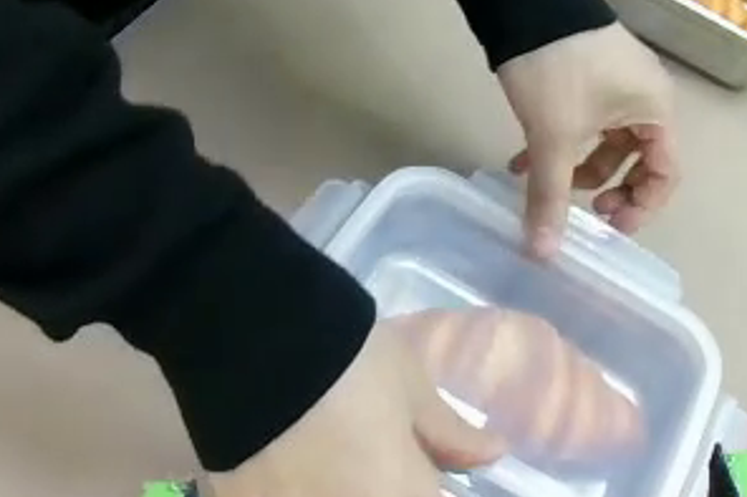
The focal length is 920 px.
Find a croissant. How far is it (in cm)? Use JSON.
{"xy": [500, 359], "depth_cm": 42.6}
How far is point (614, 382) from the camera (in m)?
0.469
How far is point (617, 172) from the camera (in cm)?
49.0
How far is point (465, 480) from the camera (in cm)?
37.6
